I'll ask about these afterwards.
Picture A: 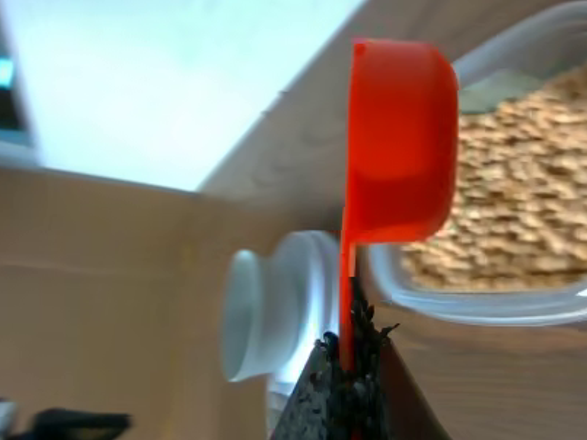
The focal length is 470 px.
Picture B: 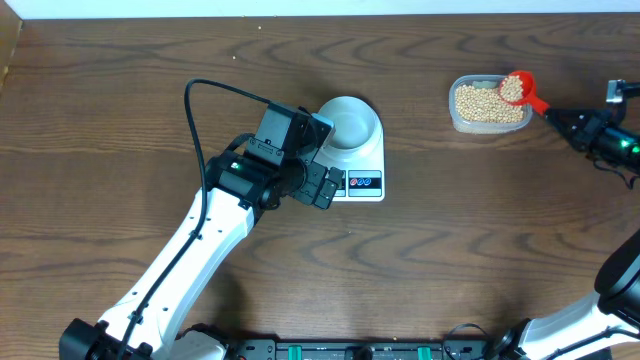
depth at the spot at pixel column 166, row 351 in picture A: 116.2 cm
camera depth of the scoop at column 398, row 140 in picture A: 9.6 cm
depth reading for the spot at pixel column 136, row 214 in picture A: 120.2 cm
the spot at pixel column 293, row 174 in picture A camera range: 60.8 cm
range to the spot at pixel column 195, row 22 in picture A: 55.9 cm
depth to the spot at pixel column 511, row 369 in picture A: 25.1 cm
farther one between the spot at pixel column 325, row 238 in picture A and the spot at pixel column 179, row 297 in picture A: the spot at pixel column 179, row 297 in picture A
